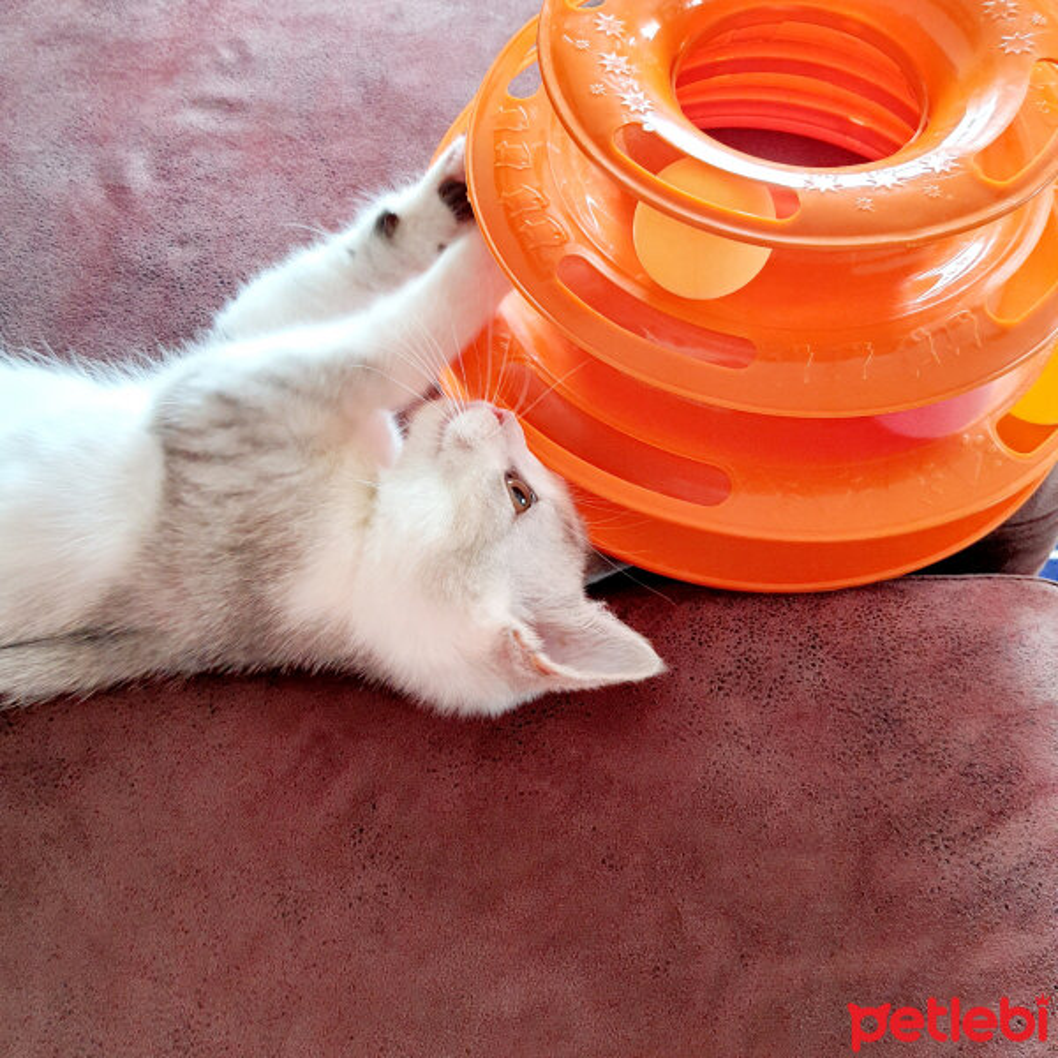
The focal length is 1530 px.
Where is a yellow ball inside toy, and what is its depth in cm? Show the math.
Position in the image: (695, 245)
Edge pixels: (670, 291), (736, 177)
Span in pixels = sqrt((736 - 670)**2 + (291 - 177)**2) = 132 px
Real span ~ 3.7 cm
Depth = focal length * real span / span in pixels = 1530 * 3.7 / 132 = 42.9 cm
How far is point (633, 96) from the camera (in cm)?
40.3
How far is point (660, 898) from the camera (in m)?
0.390
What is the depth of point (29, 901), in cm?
38.8
